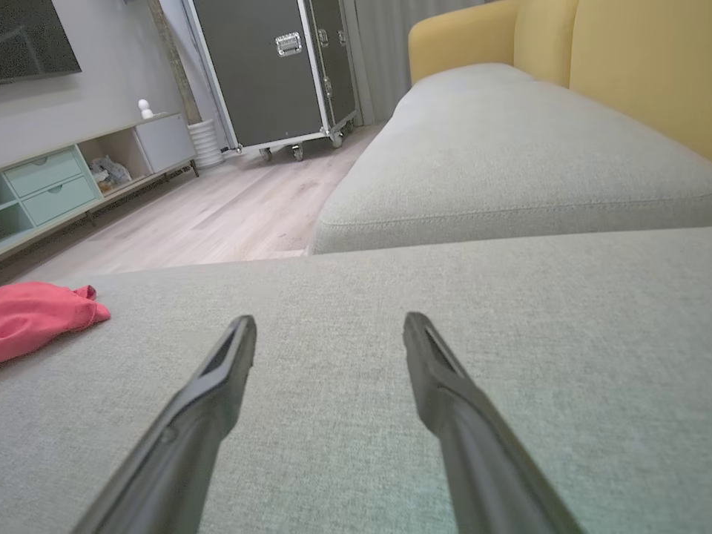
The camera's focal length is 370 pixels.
Between pixel column 4, row 33 and pixel column 360, row 273, the lens is nearest to pixel column 360, row 273.
Ranking pixel column 693, row 105 and pixel column 536, row 248 by depth, the farther comes out as pixel column 693, row 105.
Measured from the camera, the closer of pixel column 47, row 323 and pixel column 499, row 30 is pixel column 47, row 323.
